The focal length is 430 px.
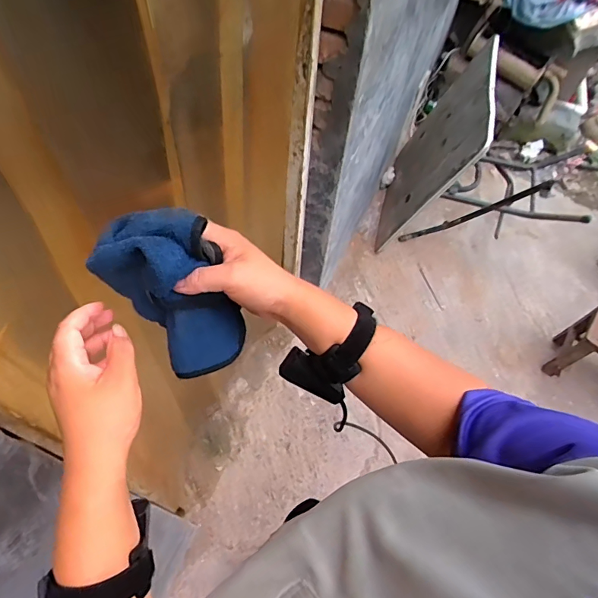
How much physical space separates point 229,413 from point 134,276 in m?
1.058

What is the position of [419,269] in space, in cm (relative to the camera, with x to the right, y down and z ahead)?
(48.5, -12.0, 173.5)

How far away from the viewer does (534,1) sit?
185.8cm

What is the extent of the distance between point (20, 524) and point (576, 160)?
2396 millimetres

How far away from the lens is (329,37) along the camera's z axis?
0.839 metres

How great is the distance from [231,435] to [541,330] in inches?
45.68

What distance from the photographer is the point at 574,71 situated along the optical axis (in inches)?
83.29

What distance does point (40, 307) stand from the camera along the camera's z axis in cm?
45.5

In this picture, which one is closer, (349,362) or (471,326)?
(349,362)

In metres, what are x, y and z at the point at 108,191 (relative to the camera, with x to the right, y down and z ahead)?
(-0.208, -0.117, 0.461)

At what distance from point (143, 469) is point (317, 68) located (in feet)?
2.888

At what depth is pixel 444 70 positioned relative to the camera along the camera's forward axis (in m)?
2.040

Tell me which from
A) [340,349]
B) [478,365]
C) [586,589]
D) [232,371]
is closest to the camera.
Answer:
[586,589]

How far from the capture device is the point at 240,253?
0.376m

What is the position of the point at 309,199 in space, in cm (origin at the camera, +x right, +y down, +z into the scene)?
(2.8, -27.2, 116.6)

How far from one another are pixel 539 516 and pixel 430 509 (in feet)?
0.197

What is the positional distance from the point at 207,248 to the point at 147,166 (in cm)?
18.8

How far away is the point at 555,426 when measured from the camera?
0.311m

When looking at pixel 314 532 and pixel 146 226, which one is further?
pixel 146 226

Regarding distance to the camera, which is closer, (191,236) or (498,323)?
(191,236)

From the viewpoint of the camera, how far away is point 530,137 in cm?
212.3

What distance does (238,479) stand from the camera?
1.253m

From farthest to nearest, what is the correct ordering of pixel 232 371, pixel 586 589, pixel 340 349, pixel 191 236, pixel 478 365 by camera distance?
pixel 478 365
pixel 232 371
pixel 340 349
pixel 191 236
pixel 586 589
